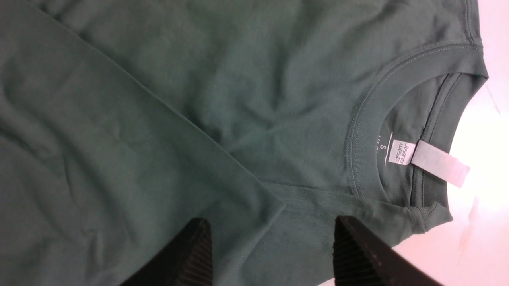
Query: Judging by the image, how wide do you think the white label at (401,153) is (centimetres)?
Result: 2.0cm
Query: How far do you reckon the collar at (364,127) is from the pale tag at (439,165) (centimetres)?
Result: 7.1cm
